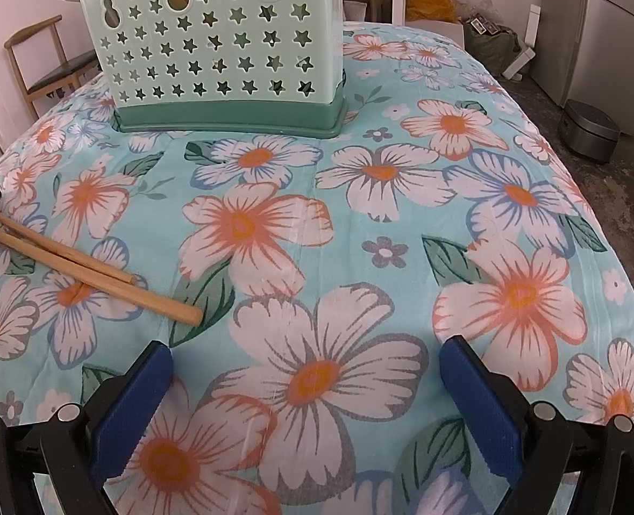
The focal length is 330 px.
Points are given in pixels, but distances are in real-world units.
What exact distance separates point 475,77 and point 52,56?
6.119ft

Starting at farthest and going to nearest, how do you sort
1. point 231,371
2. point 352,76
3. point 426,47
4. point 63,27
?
point 63,27, point 426,47, point 352,76, point 231,371

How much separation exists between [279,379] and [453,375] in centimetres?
5.4

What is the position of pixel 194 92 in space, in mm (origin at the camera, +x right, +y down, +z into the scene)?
(-81, -111, 192)

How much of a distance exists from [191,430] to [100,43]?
0.827 ft

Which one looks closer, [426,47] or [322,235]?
[322,235]

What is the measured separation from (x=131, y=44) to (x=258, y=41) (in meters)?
0.096

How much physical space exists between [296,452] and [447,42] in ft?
1.408

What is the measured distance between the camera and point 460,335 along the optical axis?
3.83 inches

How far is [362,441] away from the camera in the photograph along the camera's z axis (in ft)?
0.282

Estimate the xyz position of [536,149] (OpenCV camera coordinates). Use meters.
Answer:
(0.146, -0.070, 0.174)

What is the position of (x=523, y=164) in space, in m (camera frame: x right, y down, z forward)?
(0.118, -0.052, 0.157)

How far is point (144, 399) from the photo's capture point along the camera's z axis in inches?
3.15

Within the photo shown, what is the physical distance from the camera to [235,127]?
0.200 metres

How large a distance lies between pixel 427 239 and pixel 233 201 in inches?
3.52

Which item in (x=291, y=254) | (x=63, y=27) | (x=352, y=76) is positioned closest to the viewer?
(x=291, y=254)

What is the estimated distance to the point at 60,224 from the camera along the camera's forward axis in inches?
5.79

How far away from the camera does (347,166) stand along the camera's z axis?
0.543 feet

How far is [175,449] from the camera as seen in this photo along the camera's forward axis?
8.3cm

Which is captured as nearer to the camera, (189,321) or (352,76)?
(189,321)

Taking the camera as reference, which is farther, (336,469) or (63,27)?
(63,27)

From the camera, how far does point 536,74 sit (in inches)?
58.58

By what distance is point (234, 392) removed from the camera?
9.7cm
